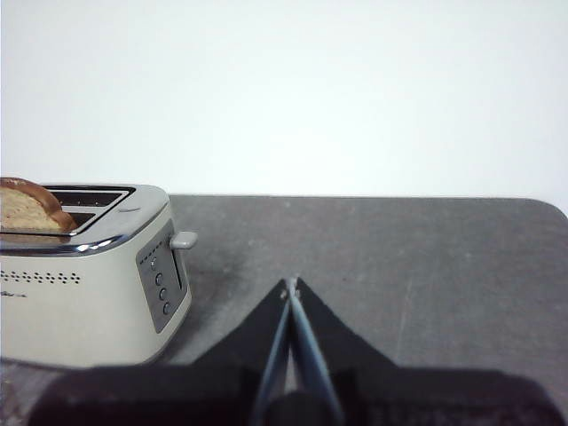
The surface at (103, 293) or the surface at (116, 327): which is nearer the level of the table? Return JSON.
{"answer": "surface at (116, 327)"}
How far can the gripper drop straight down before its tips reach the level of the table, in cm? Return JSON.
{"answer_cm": 28.2}
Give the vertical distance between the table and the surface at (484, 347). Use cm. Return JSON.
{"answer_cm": 0.0}
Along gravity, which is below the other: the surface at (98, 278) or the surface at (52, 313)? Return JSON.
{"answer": "surface at (52, 313)"}
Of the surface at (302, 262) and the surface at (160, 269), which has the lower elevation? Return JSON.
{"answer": "surface at (302, 262)"}
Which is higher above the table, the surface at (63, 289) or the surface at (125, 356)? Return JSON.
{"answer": "surface at (63, 289)"}
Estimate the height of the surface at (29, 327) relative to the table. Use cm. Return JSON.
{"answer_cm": 7.6}
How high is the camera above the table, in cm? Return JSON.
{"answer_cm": 36.5}
